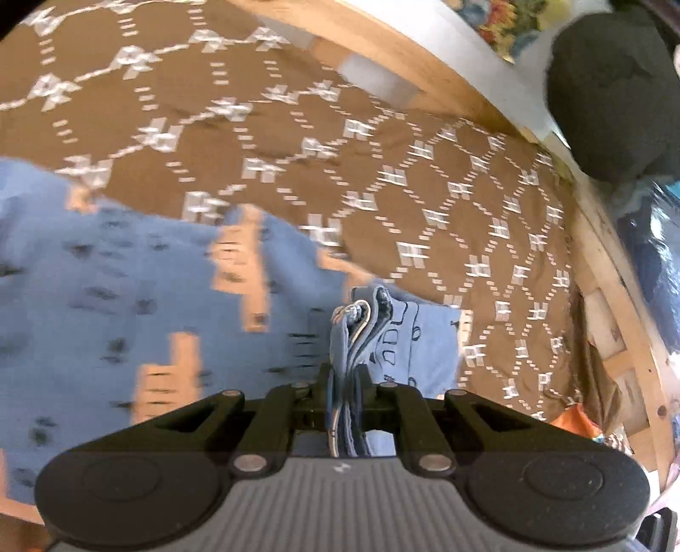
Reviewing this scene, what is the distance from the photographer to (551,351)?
15.38 inches

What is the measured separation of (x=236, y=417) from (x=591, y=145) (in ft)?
1.614

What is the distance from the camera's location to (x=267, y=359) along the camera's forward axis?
19.6 centimetres

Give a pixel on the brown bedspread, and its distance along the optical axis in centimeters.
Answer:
[382, 178], 32.2 centimeters

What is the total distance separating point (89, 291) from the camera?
127mm

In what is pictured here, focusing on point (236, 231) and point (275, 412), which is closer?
point (275, 412)

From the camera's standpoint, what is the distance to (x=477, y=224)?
1.158 feet

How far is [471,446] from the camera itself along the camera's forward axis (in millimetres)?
68

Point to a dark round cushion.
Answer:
(616, 93)

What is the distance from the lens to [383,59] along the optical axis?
321mm

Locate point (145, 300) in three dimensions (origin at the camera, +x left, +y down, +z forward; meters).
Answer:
(0.113, 0.004, 0.154)

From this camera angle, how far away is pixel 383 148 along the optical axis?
33.6cm

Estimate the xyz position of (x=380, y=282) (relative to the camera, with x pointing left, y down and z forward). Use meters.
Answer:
(-0.030, -0.009, 0.259)

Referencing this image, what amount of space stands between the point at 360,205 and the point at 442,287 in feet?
0.372

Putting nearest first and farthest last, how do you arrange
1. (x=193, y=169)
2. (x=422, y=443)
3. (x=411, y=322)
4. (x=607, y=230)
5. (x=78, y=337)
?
1. (x=422, y=443)
2. (x=78, y=337)
3. (x=193, y=169)
4. (x=411, y=322)
5. (x=607, y=230)

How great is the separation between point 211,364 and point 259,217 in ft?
0.355

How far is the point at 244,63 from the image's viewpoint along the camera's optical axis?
22.4 centimetres

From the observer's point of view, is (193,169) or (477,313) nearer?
(193,169)

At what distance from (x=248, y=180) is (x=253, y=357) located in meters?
0.136
